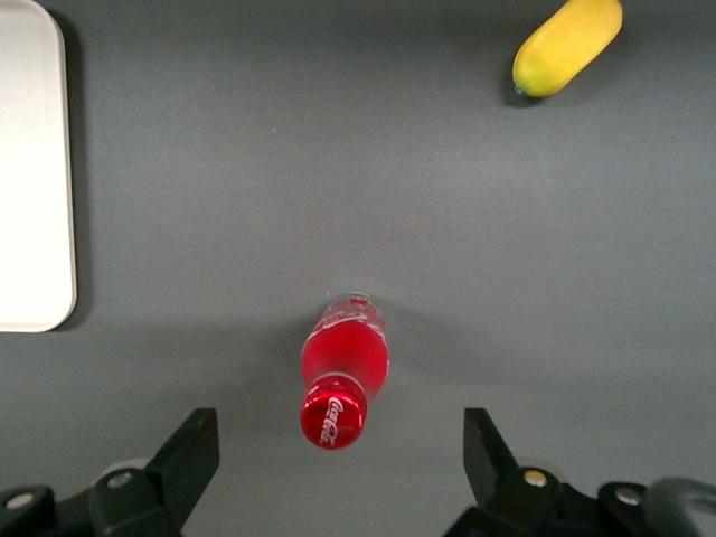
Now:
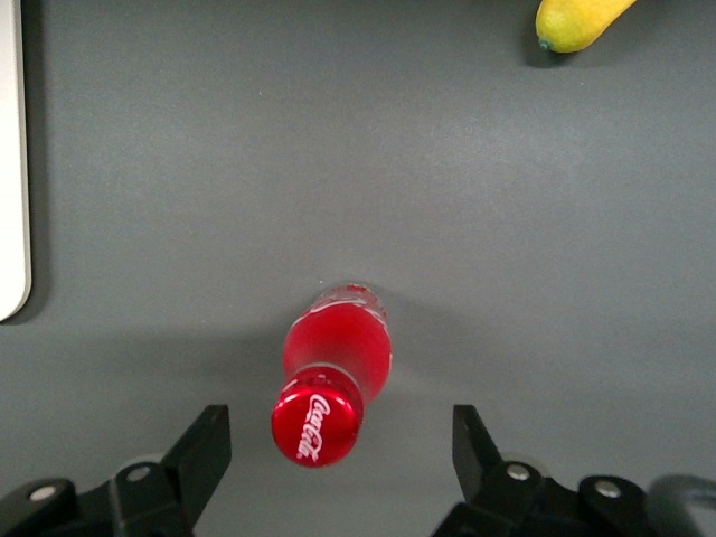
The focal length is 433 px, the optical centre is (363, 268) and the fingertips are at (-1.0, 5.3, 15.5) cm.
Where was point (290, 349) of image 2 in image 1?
[308, 358]
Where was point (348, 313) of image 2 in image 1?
[354, 329]
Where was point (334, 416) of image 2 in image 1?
[346, 412]
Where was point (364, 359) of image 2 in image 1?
[367, 367]
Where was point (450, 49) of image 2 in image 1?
[439, 92]
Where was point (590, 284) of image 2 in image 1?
[560, 295]
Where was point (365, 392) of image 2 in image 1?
[368, 392]
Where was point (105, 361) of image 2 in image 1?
[142, 362]
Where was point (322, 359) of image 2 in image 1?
[336, 369]
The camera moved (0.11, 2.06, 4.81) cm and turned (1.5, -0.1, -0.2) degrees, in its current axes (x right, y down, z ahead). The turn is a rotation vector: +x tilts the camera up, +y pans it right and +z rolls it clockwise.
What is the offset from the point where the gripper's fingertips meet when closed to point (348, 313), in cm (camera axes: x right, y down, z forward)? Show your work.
Match in image 1: (354, 329)
Lens distortion: small
Without the rotation = (354, 329) rotated by (-1.5, 0.1, 0.2) degrees = (354, 341)
Disparity in y = 341 − 313 = 28 px
Pixels from centre = 341 − 268 = 73 px
Depth = (focal length × move down − pixels from centre × move ahead) ÷ disparity = (433 × 2.06 − 73 × 4.81) ÷ 28 = (891.98 − 351.13) ÷ 28 = 540.85 ÷ 28 = 19.3 cm
Right of the camera = (x − centre x) × depth ÷ focal length = (348 − 363) × 19.3 ÷ 433 = -0.7 cm
Down from the camera = (y − centre y) × depth ÷ focal length = (313 − 268) × 19.3 ÷ 433 = 2.0 cm
From the fingertips = (right, down, depth) − fingertips = (-0.7, 2.0, 19.3) − (-1.0, 5.3, 15.5) = (0.3, -3.3, 3.8) cm
Would the fingertips close on that exact spot? no
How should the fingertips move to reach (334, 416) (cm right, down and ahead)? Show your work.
Match in image 1: (346, 412)
Lens distortion: small, but the parallax is too slight for a reliable depth
Estimated depth ≈ 11.9 cm
Right of the camera = (x − centre x) × depth ÷ focal length = (334 − 363) × 11.9 ÷ 433 = -0.8 cm
Down from the camera = (y − centre y) × depth ÷ focal length = (416 − 268) × 11.9 ÷ 433 = 4.1 cm
From the fingertips = (right, down, depth) − fingertips = (-0.8, 4.1, 11.9) − (-1.0, 5.3, 15.5) = (0.2, -1.2, -3.6) cm
Would the fingertips close on that exact spot? maybe
